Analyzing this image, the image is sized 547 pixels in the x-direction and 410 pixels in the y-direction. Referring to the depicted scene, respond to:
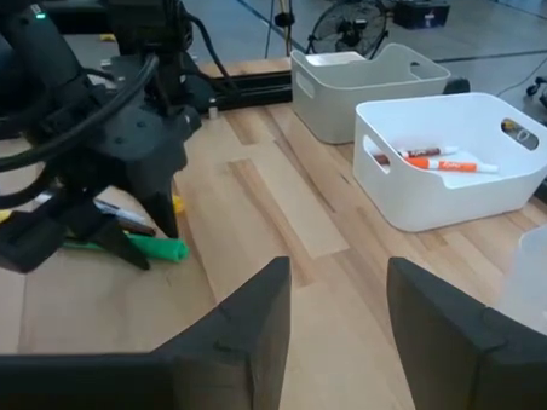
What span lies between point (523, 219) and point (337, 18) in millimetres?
2783

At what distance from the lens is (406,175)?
350 mm

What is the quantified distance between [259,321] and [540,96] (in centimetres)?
315.7

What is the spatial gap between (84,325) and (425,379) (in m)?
0.288

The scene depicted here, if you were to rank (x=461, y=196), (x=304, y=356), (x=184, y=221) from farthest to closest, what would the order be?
(x=184, y=221) > (x=461, y=196) > (x=304, y=356)

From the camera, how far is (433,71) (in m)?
0.534

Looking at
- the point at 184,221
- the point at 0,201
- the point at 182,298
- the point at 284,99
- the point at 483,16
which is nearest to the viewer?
the point at 0,201

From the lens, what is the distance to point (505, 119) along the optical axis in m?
0.445

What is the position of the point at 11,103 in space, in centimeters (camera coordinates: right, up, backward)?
(-13.9, 5.4, -22.0)

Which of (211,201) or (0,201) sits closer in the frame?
(0,201)

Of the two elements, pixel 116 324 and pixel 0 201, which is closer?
pixel 0 201

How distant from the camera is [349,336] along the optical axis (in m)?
0.298

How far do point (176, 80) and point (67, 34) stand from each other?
37.9 cm

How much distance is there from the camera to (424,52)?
3.222m

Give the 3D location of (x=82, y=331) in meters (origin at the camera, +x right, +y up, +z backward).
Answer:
(-0.139, -0.093, -0.299)

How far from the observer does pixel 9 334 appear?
297 mm

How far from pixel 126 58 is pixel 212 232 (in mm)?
376

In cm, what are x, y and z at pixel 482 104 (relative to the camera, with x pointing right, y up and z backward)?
(25.6, 12.3, -46.1)

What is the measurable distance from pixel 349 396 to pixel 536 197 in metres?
0.340

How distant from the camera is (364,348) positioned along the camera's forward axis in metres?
0.290

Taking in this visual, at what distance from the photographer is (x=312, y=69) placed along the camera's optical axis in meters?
0.545

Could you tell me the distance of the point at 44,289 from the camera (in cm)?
32.8

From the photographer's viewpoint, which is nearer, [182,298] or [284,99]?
[182,298]
